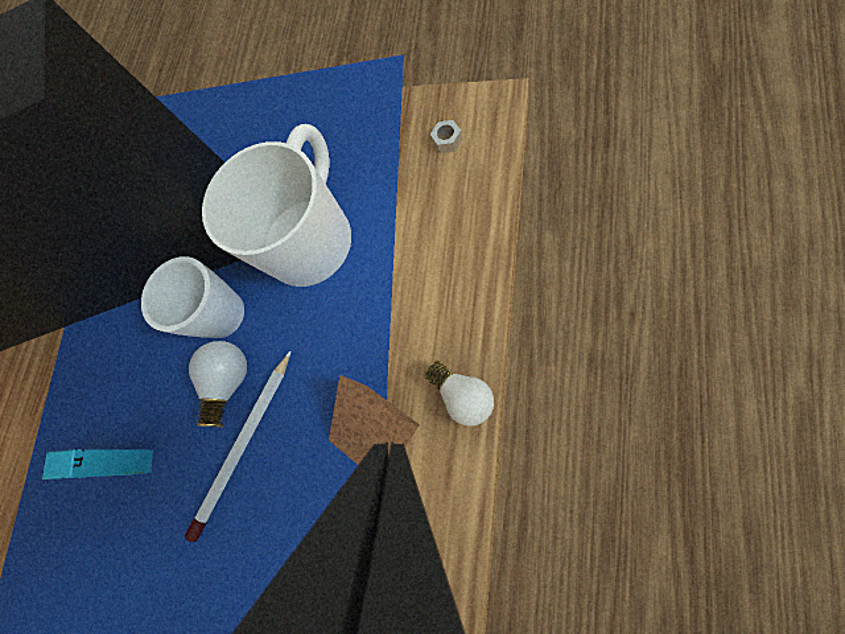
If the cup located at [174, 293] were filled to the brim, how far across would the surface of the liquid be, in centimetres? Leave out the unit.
4.3
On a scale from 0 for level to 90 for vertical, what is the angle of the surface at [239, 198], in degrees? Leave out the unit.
87
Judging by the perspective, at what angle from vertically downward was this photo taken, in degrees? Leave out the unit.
21
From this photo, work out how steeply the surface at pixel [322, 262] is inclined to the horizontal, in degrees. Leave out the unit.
86
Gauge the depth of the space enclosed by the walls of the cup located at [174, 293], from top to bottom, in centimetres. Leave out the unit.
4.6
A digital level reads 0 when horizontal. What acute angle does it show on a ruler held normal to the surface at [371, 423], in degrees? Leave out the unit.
44
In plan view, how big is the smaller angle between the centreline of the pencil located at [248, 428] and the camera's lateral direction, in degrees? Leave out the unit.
64
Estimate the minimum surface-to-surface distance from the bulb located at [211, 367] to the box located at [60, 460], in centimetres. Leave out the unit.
5.0
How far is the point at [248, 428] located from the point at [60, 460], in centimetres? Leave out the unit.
10.2
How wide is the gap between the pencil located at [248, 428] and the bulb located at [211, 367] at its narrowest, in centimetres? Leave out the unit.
1.1
